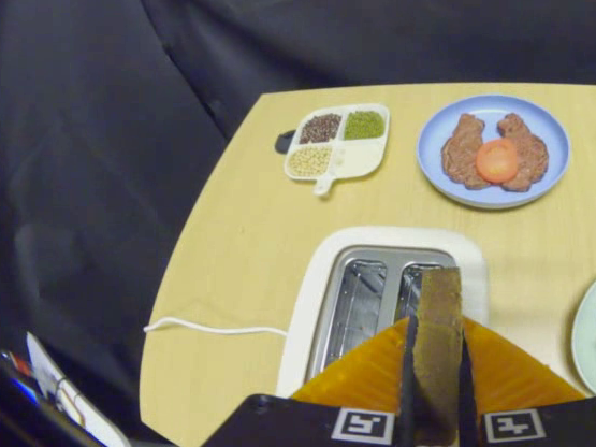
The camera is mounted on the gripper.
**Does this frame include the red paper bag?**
no

**Locate a pale wooden table and estimate the distance from the camera (centimeters).**
[248, 228], 50.0 centimeters

**Locate a toaster and estimate the distance from the camera (centimeters).**
[377, 292], 22.7 centimeters

